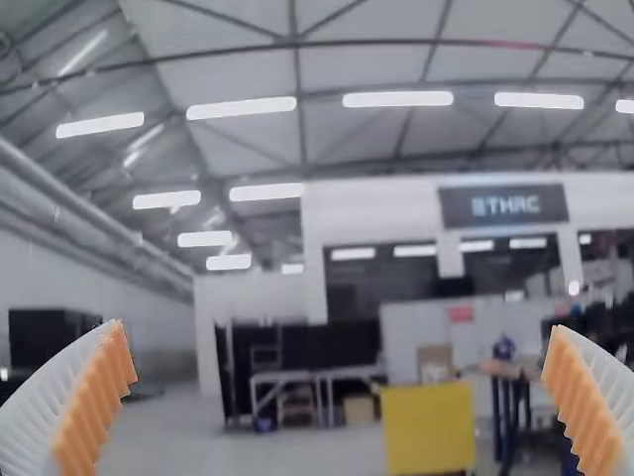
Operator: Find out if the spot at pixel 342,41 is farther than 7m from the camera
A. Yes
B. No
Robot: B
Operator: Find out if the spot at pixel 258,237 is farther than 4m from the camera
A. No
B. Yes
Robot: B
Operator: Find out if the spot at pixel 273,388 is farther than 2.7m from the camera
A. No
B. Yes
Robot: B
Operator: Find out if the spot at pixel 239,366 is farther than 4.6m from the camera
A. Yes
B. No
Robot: A
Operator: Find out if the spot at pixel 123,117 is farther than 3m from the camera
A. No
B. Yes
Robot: B
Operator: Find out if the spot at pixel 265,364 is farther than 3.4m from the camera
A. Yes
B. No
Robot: A
